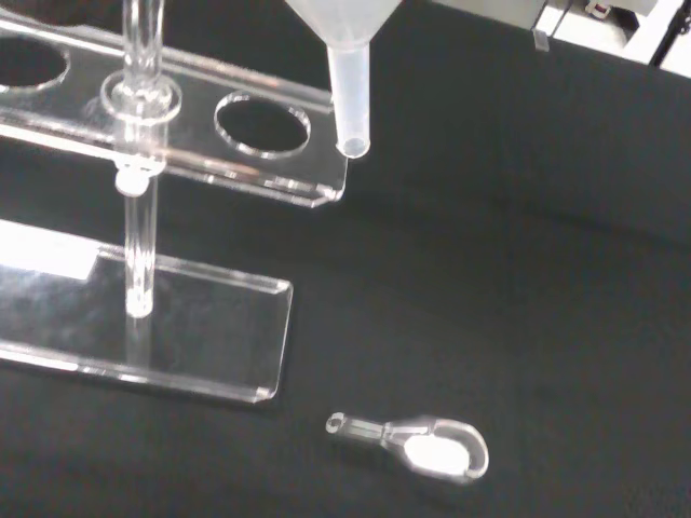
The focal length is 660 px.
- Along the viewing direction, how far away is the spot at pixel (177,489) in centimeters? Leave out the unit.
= 38.2
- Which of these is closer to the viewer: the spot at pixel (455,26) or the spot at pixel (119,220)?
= spot at pixel (119,220)
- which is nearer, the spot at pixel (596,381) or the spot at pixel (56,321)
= spot at pixel (56,321)
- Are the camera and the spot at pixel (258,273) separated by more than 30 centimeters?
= yes
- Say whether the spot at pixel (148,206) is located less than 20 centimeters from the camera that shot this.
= no
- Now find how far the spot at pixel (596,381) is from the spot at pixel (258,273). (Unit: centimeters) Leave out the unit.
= 27.2
